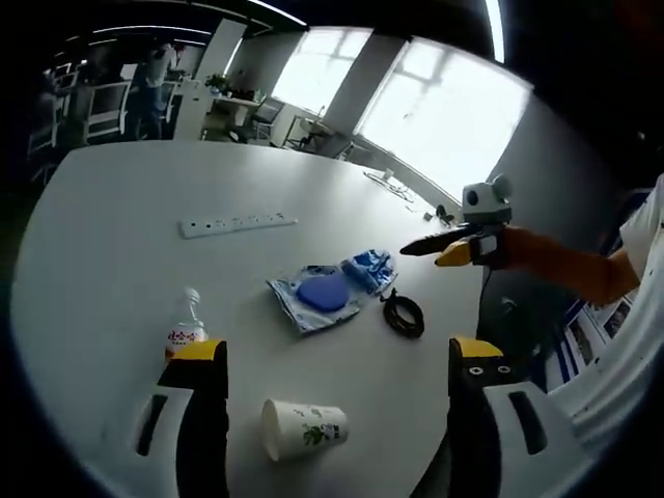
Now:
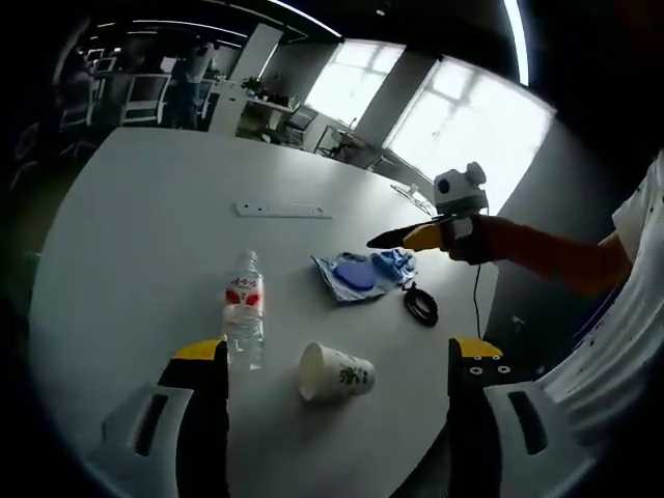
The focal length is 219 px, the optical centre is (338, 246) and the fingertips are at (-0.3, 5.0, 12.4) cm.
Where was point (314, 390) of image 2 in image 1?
[278, 454]
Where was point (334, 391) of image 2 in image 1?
[301, 452]
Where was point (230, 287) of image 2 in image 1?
[167, 344]
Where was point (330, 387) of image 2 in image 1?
[295, 450]
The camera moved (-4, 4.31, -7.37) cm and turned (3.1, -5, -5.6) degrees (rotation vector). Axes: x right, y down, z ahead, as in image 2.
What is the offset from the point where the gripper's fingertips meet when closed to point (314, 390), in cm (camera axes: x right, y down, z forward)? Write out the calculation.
In image 1: (278, 454)
Lens distortion: too large to triangulate
Depth by eye ≈ 20.0 cm
Right of the camera ≈ -2.6 cm
Down from the camera ≈ 15.7 cm
From the fingertips = (right, down, depth) - fingertips = (-2.6, 15.7, 20.0) - (-0.3, 5.0, 12.4) = (-2.3, 10.7, 7.6) cm
Between the fingers? no
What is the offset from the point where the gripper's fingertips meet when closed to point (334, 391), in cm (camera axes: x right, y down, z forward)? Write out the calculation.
In image 1: (301, 452)
Lens distortion: too large to triangulate
Depth by eye ≈ 20.7 cm
Right of the camera ≈ -0.4 cm
Down from the camera ≈ 16.3 cm
From the fingertips = (right, down, depth) - fingertips = (-0.4, 16.3, 20.7) - (-0.3, 5.0, 12.4) = (-0.1, 11.3, 8.3) cm
Between the fingers? no
